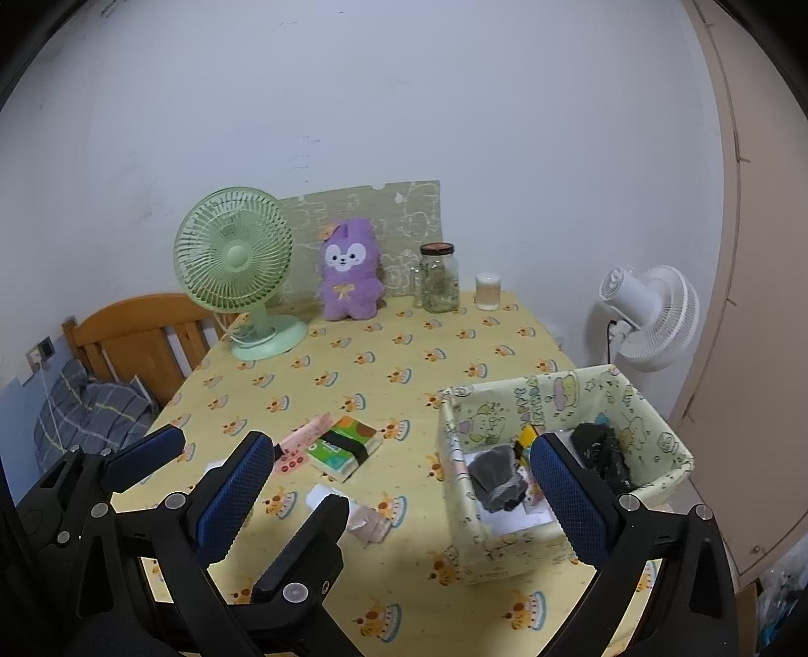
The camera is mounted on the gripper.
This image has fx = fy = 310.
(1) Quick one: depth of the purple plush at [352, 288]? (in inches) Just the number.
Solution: 25.1
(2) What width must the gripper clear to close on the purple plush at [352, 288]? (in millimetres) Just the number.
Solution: 115
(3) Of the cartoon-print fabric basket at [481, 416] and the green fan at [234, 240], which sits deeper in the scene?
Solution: green fan
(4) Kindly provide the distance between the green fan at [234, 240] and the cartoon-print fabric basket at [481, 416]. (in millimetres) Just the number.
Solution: 427
